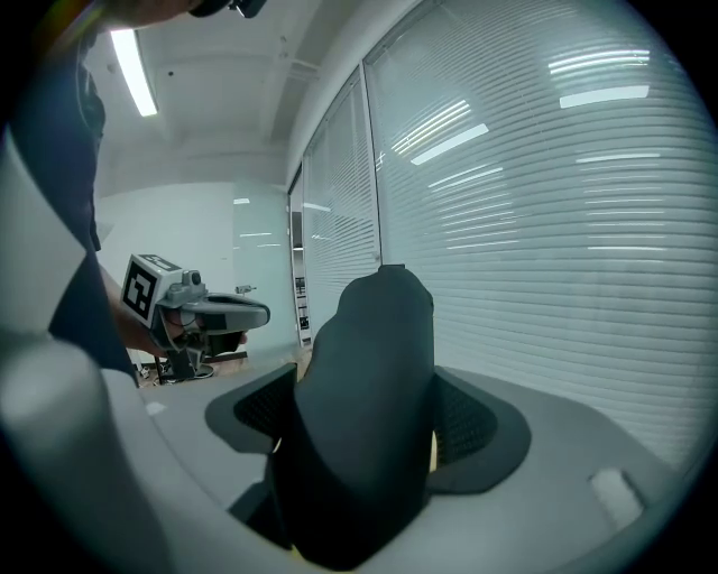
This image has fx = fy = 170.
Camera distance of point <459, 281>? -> approximately 38.1 cm
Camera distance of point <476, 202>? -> approximately 31.6 cm
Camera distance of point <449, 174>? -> approximately 35.6 cm
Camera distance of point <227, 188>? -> approximately 180.4 cm
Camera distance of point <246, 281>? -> approximately 202.3 cm
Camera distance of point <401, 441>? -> approximately 5.4 cm
